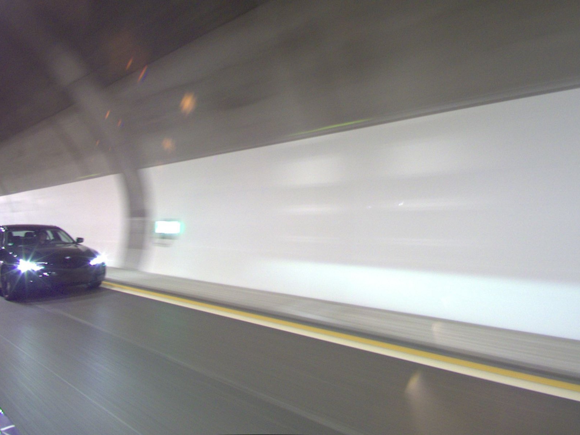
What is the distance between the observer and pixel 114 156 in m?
11.0

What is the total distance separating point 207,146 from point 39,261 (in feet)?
15.5

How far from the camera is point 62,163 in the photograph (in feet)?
43.5

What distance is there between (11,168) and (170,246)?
40.4ft

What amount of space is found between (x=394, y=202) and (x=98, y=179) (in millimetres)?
10319

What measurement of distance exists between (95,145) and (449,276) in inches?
425

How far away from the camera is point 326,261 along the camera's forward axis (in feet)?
22.5

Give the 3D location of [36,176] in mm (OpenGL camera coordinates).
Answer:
(-11186, 1746, -15215)

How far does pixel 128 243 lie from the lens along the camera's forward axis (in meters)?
11.2

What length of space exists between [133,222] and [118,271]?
1567mm

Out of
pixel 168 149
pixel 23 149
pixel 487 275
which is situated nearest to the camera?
pixel 487 275

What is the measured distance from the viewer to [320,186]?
6.99 m

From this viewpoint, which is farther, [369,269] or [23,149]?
[23,149]

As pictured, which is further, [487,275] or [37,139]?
[37,139]

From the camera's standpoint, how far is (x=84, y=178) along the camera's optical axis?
1268 cm

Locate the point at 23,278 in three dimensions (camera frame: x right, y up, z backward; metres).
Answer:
(-6.24, -1.39, -8.06)

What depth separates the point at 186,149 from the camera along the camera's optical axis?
8978 mm

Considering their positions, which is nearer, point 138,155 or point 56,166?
point 138,155

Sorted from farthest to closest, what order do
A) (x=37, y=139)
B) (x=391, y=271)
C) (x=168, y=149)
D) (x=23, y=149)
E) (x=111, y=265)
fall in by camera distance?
1. (x=23, y=149)
2. (x=37, y=139)
3. (x=111, y=265)
4. (x=168, y=149)
5. (x=391, y=271)

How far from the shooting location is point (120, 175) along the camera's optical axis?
36.6 feet

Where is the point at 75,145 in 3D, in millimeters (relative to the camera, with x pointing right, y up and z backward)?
(-7340, 2385, -11884)

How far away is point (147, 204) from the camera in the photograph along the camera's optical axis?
10719 millimetres

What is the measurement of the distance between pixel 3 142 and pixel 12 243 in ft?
28.7
